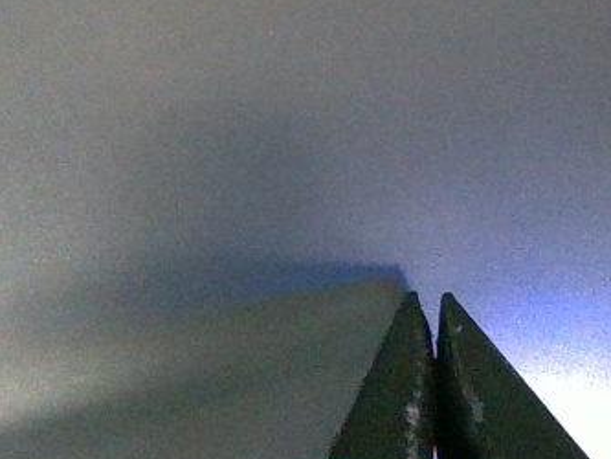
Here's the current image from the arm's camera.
In this picture, how far from the camera is the spot at (228,338)? Answer in m. Return JSON. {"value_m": 0.101}
does the spot at (210,324) exceed 0.04 meters in distance from the camera
Return JSON. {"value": true}
How far off is the spot at (553,346) from whoever took this picture? Answer in m. Return JSON. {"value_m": 0.113}
How far from the spot at (210,324) is the spot at (553,346)? Answer in m. Return JSON. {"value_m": 0.053}
At what distance from the camera does the spot at (184,279) appear? Answer in m. Return JSON. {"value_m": 0.098}
What depth would a depth sensor at the camera report for the spot at (336,134)? Answer in m. Return JSON. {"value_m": 0.102}
Please compute the straight-line distance between the spot at (246,195) and the spot at (336,134). Answer in m. Return JSON. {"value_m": 0.015}
